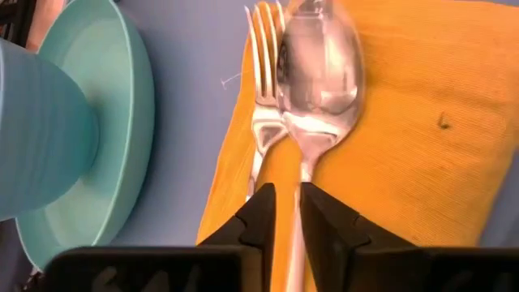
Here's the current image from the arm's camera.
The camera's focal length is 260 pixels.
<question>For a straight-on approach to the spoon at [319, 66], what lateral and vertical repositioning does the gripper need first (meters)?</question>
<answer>right: 0.017 m, up: 0.048 m</answer>
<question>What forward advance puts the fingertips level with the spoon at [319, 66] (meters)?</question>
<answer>0.030 m</answer>
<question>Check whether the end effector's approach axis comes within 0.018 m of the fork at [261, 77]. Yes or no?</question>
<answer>no</answer>
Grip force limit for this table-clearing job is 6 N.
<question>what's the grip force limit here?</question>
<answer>The grip force limit is 6 N.</answer>
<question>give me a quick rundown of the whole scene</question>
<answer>A fork and a spoon lie side by side on an orange cloth over a blue-grey surface. On the left there's a teal plate with a teal cup-like piece on it, both cut off by the frame. Dark gripper fingers show along the bottom edge.</answer>
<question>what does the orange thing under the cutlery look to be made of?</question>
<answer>It looks like fabric, probably a cloth napkin.</answer>
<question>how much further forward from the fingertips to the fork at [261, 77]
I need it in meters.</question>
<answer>0.047 m</answer>
